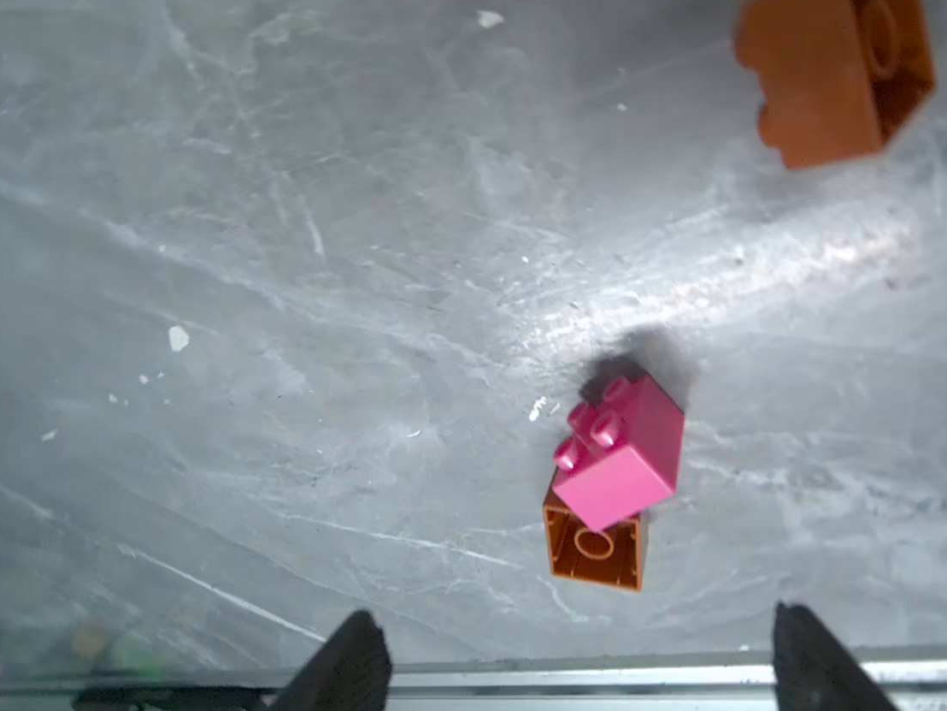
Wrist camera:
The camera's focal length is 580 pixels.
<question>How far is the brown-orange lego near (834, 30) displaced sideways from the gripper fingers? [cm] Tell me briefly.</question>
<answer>My estimate is 4.3 centimetres to the right.</answer>
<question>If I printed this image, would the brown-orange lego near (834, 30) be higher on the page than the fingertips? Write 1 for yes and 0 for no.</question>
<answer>1.</answer>
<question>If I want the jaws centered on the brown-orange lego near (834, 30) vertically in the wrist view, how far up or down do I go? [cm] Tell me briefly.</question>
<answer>It's 8.4 centimetres up.</answer>
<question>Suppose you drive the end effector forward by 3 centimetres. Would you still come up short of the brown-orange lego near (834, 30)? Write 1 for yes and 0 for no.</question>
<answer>1</answer>
